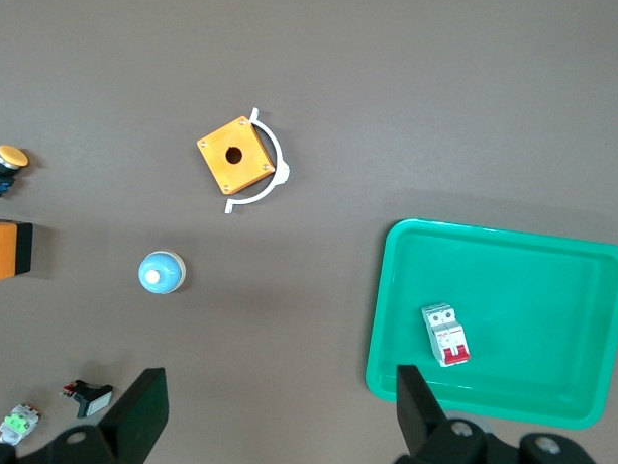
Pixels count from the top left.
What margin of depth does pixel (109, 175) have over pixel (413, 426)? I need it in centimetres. 44.9cm
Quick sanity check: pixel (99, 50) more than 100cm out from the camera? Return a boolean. False
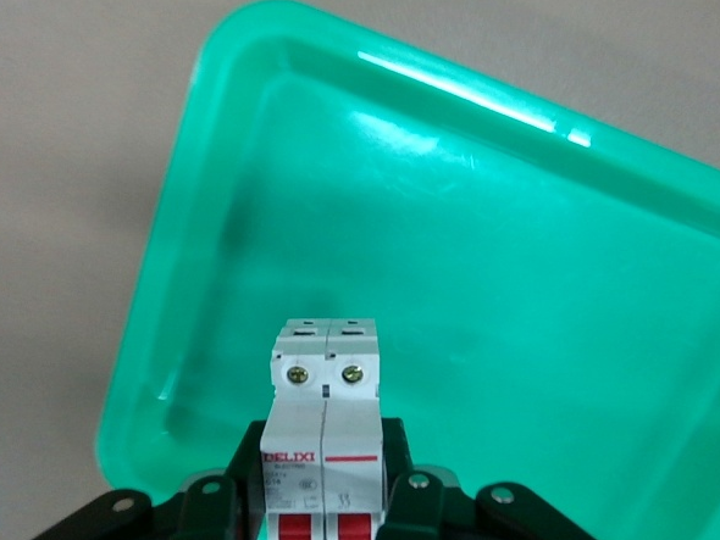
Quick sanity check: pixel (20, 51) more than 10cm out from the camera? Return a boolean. True
